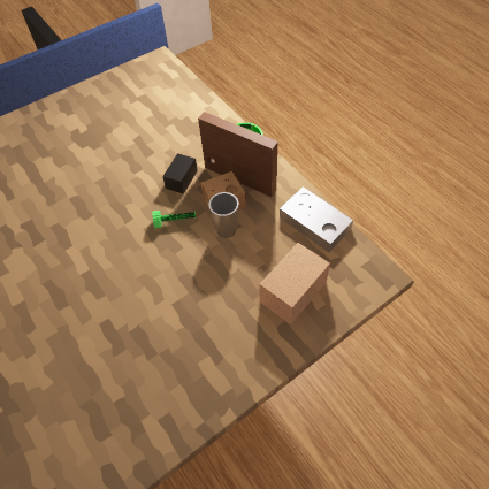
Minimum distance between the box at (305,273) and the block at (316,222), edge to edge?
6 cm.
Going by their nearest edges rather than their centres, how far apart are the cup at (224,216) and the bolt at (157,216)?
5 cm.
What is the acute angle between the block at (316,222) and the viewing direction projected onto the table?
44 degrees.
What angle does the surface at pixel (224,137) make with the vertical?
0 degrees.
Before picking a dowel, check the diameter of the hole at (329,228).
3 cm.
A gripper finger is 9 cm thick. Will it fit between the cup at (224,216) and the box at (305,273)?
Yes.
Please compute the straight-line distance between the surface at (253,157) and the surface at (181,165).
19 cm.
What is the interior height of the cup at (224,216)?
9 cm.
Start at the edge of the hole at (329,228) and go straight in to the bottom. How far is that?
1 cm.
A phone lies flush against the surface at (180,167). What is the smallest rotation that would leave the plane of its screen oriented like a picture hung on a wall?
89 degrees.
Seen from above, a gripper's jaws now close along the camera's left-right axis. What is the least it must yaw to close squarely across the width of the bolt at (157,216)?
85 degrees.
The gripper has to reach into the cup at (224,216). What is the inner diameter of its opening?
6 cm.
